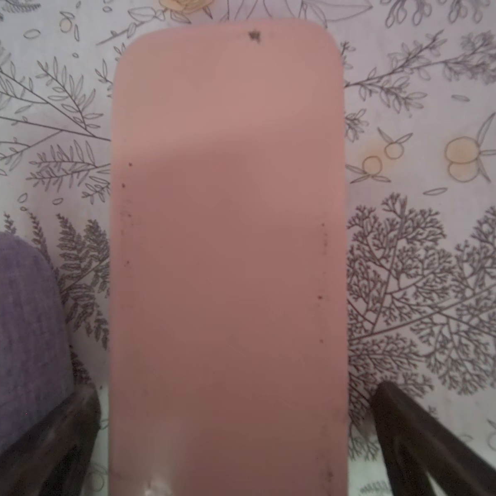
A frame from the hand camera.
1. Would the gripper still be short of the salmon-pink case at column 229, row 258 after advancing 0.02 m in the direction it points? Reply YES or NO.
NO
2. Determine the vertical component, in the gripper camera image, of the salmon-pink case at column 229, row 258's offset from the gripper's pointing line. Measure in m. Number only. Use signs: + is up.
+0.049
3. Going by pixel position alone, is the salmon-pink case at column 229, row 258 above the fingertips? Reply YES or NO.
YES
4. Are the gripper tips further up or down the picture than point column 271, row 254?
down
